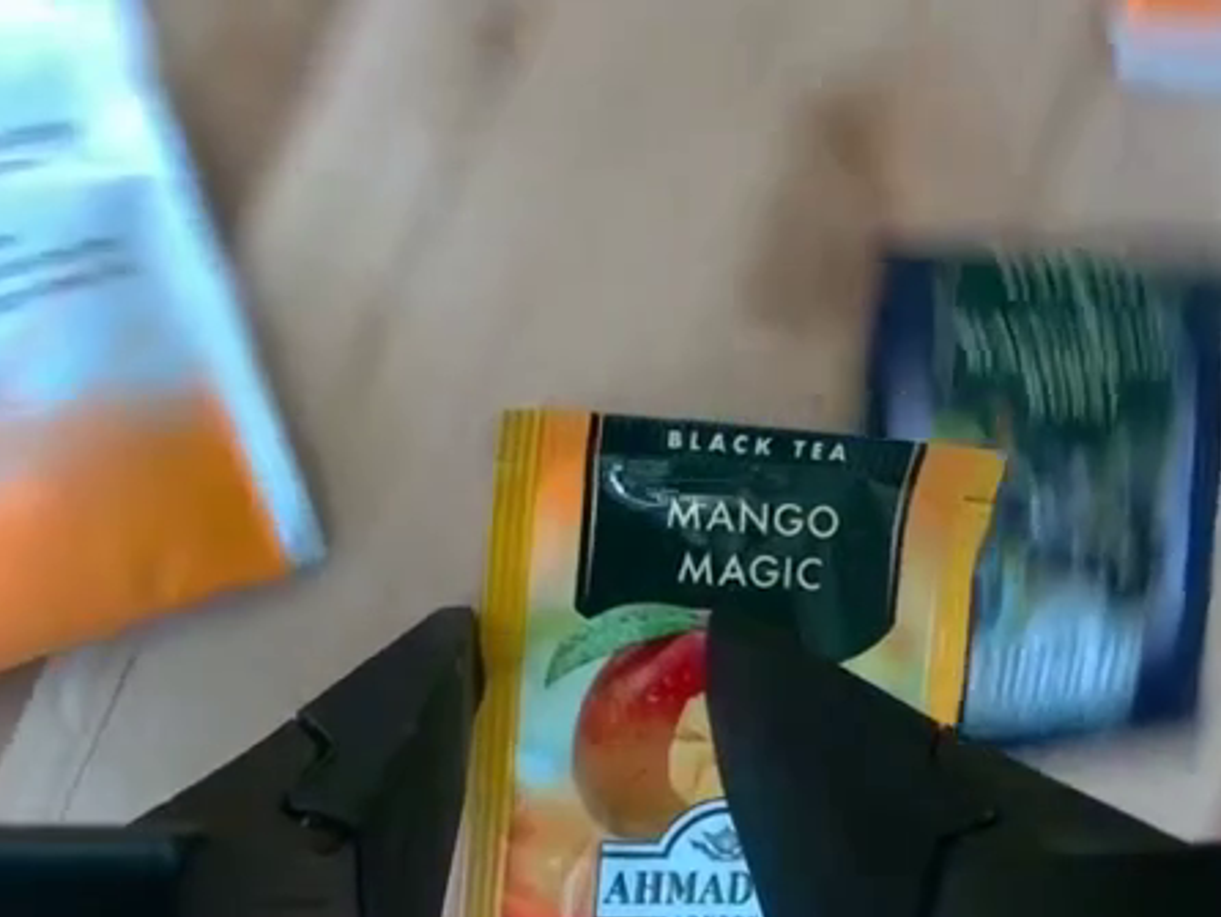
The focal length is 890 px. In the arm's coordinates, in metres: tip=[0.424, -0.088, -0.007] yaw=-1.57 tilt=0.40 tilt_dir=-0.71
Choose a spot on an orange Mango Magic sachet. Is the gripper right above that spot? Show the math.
Orange Mango Magic sachet: at (639, 740)
Going straight down, the gripper lands at: (602, 653)
Offset right in the image ≈ 0.001 m
Offset up in the image ≈ -0.008 m
Image right, in the arm's axes = (cos(yaw), sin(yaw)) = (cos(-1.57), sin(-1.57)) = (0.001, -1.000)
Image up, in the arm's axes = (-sin(yaw), cos(yaw)) = (1.000, 0.001)
Move = offset right × image right + offset up × image up = 0.001 × (0.001, -1.000) + (-0.008) × (1.000, 0.001) = (-0.008, -0.001) m
Goal = tip + move = (0.424, -0.088) + (-0.008, -0.001) = (0.416, -0.089) m
Length of the move = √((-0.008)² + (-0.001)²) = 0.008 m
Lined up (within 0.02 m)? 0.008 < 0.02, so yes
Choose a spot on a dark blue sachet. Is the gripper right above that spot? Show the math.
Dark blue sachet: at (1063, 494)
Going straight down, the gripper lands at: (602, 653)
Offset right in the image ≈ 0.051 m
Offset up in the image ≈ 0.020 m
Image right, in the arm's axes = (cos(yaw), sin(yaw)) = (cos(-1.57), sin(-1.57)) = (0.001, -1.000)
Image up, in the arm's axes = (-sin(yaw), cos(yaw)) = (1.000, 0.001)
Move = offset right × image right + offset up × image up = 0.051 × (0.001, -1.000) + 0.020 × (1.000, 0.001) = (0.020, -0.051) m
Goal = tip + move = (0.424, -0.088) + (0.020, -0.051) = (0.444, -0.139) m
Length of the move = √(0.020² + (-0.051)²) = 0.055 m
Lined up (within 0.02 m)? 0.055 ≥ 0.02, so no
